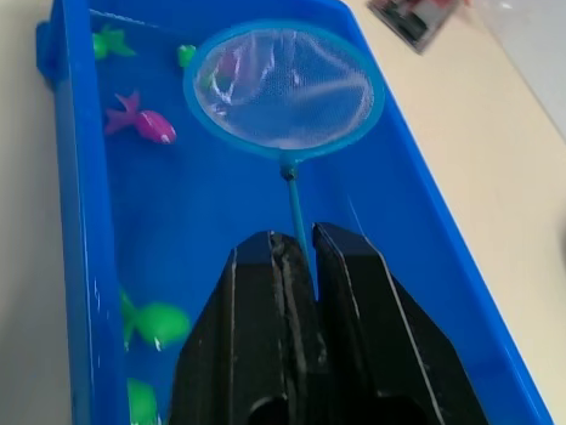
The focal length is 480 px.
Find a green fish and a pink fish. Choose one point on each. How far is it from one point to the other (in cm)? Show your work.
Green fish: pixel (108, 41), depth ≈ 28.5 cm
Pink fish: pixel (150, 123), depth ≈ 26.0 cm
Gap in the image plane ≈ 6.1 cm
Depth gap = 28.5 − 26.0 = 2.5 cm
Total distance = √(gap in the image plane² + depth gap²) = √(6.1² + 2.5²) = 6.6 cm
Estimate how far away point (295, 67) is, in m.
0.191
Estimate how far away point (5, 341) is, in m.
0.191
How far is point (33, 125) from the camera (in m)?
0.249
